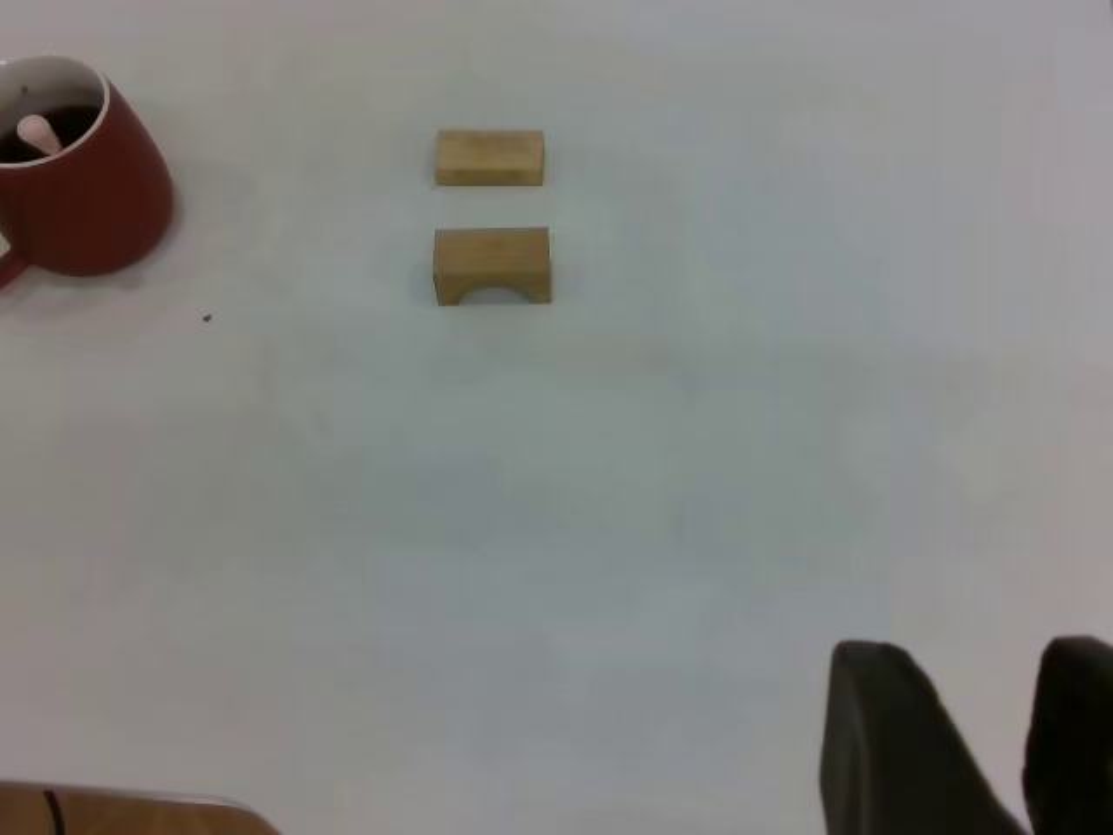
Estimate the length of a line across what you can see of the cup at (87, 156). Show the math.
Physical size ≈ 11.1 cm
Endpoints: (87, 66), (87, 275)
Size in pixels = 275 − 66 = 209 px
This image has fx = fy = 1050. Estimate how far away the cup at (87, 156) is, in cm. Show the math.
Distance from the camera = focal length × physical size ÷ size in pixels = 1050 × 11.1 ÷ 209 = 55.8 cm
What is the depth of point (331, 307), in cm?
58.9
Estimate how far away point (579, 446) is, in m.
0.547
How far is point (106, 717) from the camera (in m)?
0.483
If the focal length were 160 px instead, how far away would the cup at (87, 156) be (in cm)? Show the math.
Distance from the camera = focal length × physical size ÷ size in pixels = 160 × 11.1 ÷ 209 = 8.5 cm
